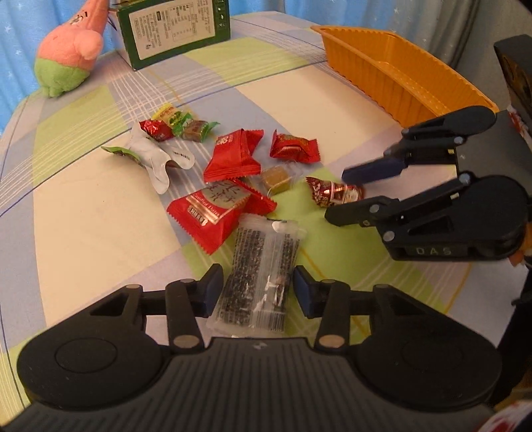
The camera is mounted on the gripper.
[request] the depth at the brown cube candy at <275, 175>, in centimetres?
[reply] 20.7 centimetres.
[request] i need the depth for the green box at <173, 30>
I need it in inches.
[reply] 13.0 inches.
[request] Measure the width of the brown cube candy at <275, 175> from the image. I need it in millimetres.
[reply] 24 millimetres.
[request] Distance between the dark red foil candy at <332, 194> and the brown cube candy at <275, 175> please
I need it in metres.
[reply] 0.050 metres.
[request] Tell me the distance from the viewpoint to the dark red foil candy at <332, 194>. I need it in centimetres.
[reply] 19.2 centimetres.
